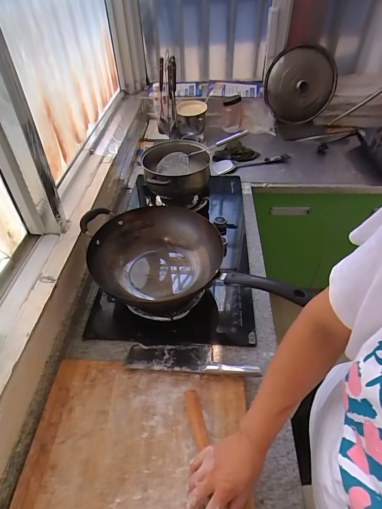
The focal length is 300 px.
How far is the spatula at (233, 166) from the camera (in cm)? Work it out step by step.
Edges: (212, 170), (288, 154)
True size: about 32.8 cm
Apparent size = sqrt((288 - 212)^2 + (170 - 154)^2) = 78 px
Depth = focal length * true size / apparent size = 300 * 32.8 / 78 = 126.2 cm
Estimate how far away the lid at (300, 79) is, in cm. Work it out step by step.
Edges: (300, 45), (300, 124)
True size: about 37.7 cm
Apparent size = 124 - 45 = 79 px
Depth = focal length * true size / apparent size = 300 * 37.7 / 79 = 143.2 cm
